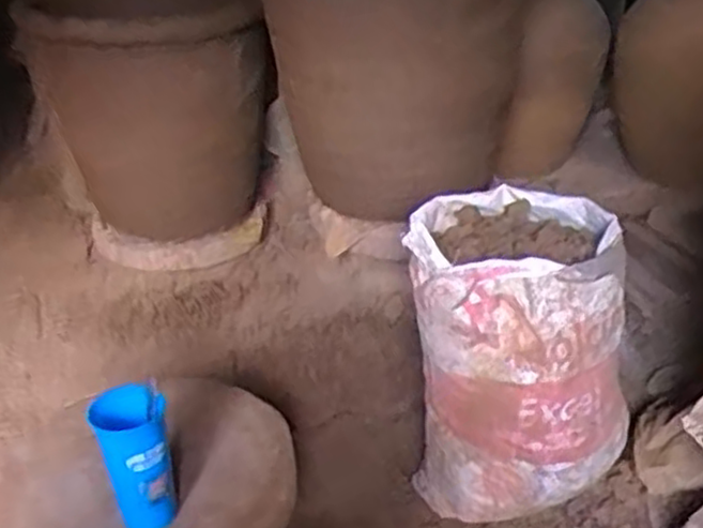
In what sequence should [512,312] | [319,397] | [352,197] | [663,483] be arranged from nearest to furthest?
[512,312]
[663,483]
[319,397]
[352,197]

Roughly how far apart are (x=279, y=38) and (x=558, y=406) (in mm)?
695

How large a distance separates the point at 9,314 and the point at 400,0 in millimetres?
1111

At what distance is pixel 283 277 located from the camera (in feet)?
5.428

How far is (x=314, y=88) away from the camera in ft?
4.322

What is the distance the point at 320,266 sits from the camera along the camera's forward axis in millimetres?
1628

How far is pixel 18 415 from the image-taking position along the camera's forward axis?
4.490ft

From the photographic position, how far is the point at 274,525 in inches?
34.09

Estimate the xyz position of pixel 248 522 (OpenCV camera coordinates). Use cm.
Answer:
(-11.2, 28.2, 85.2)

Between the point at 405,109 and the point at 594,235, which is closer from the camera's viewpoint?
the point at 594,235

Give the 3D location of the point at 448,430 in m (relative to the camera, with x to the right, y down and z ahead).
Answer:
(0.135, 0.230, 1.070)

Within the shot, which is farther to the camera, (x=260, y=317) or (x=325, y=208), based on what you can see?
(x=260, y=317)

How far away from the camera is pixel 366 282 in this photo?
1.491 m

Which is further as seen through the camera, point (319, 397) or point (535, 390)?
point (319, 397)

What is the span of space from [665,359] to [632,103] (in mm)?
671

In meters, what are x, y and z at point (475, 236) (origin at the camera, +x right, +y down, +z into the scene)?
(0.173, -0.039, 1.084)

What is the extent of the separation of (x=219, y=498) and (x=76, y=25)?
0.763 metres

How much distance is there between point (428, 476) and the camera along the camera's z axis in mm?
1147

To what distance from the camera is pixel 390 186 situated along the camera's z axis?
4.784ft

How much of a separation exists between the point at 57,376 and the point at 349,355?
1.876 ft

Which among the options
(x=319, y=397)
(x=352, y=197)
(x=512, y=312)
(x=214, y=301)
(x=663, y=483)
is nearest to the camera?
(x=512, y=312)

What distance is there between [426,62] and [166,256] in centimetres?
67.9

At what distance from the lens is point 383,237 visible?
1.387 m
